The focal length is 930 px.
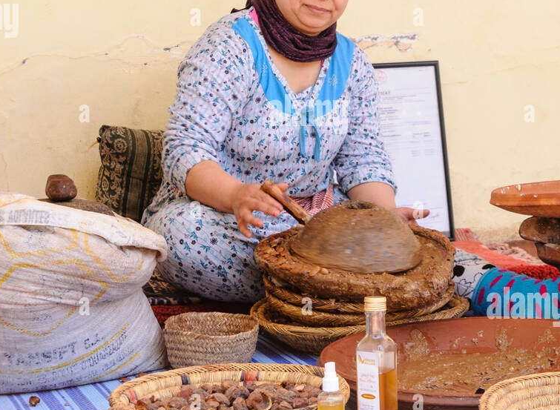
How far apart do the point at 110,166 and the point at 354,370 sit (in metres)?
1.77

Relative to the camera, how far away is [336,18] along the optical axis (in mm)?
3261

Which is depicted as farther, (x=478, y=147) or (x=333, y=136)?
(x=478, y=147)

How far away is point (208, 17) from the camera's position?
4.07 metres

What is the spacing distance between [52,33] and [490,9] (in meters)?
1.97

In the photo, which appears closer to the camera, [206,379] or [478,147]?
[206,379]

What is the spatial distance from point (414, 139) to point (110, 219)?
2051 mm

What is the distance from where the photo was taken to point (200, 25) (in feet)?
13.3

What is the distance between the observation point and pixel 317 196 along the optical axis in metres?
3.43

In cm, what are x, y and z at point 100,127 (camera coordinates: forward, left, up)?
(394, 75, 33)

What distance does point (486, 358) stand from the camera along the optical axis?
103 inches

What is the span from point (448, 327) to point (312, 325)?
404 millimetres

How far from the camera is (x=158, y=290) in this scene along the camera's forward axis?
3.42 metres

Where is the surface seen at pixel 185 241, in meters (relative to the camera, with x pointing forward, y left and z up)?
(3.07, 0.31, -0.12)

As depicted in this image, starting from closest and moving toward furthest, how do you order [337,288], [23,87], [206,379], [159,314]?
1. [206,379]
2. [337,288]
3. [159,314]
4. [23,87]

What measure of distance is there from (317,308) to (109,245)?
644mm

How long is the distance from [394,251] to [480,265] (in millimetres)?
530

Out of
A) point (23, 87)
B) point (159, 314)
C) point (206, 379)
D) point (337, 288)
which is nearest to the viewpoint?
point (206, 379)

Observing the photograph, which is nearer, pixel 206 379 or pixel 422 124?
pixel 206 379

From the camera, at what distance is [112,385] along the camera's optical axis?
8.61 feet

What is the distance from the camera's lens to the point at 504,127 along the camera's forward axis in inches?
171

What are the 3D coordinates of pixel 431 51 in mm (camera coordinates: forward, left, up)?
(4244, -695, 705)

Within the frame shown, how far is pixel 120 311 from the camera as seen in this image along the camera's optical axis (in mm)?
2660
